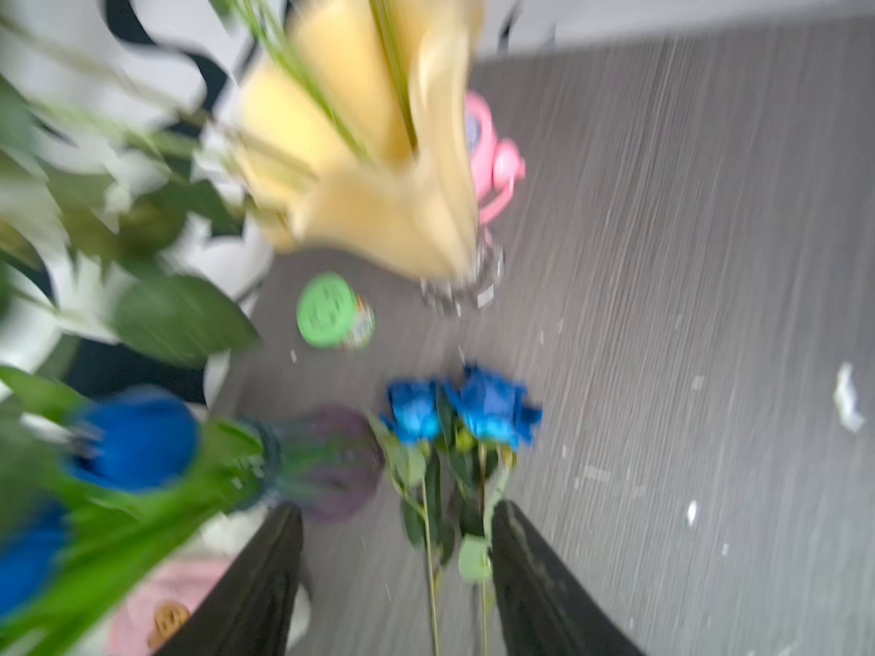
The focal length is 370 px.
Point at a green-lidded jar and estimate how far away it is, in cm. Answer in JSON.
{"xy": [333, 311], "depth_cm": 36.8}
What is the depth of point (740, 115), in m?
0.298
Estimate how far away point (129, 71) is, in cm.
37.3
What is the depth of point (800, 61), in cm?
29.0
